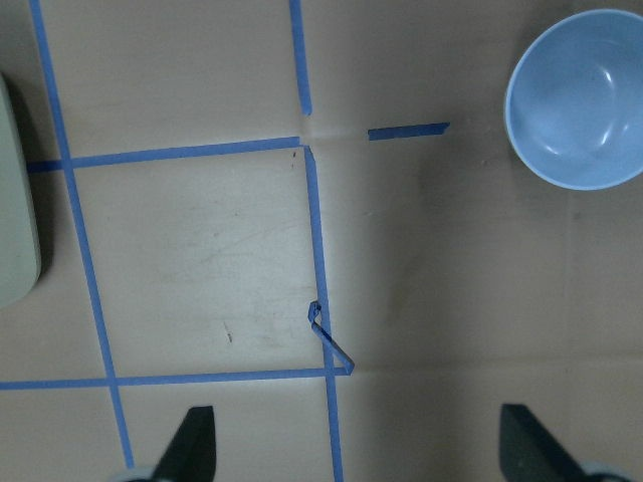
Where does the bowl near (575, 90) sit relative to the end effector, in its frame, along all three axes?
[A] left by 20.4 centimeters; up by 16.2 centimeters; forward by 25.6 centimeters
[B] right by 20.4 centimeters; up by 16.2 centimeters; forward by 25.6 centimeters
[C] right by 20.4 centimeters; down by 16.2 centimeters; forward by 25.6 centimeters
[D] left by 20.4 centimeters; down by 16.2 centimeters; forward by 25.6 centimeters
Answer: B
